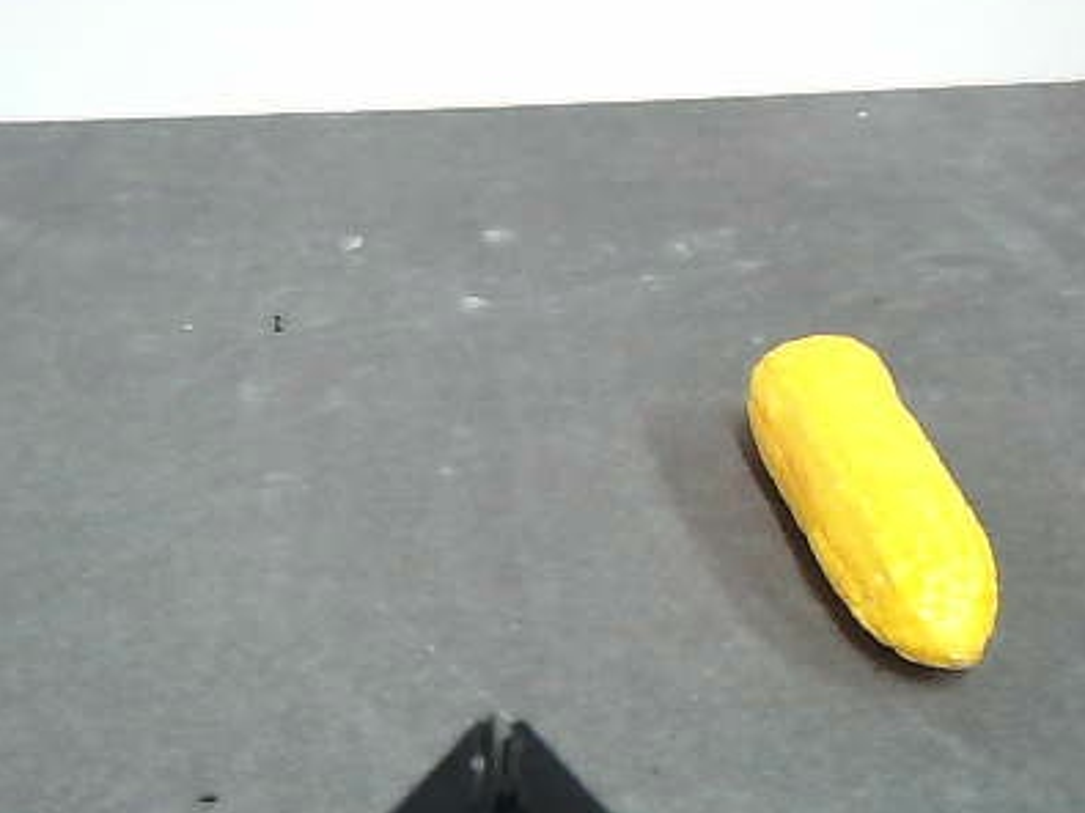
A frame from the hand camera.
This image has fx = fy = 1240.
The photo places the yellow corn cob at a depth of 312 millimetres.
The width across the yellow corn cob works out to 39 millimetres.
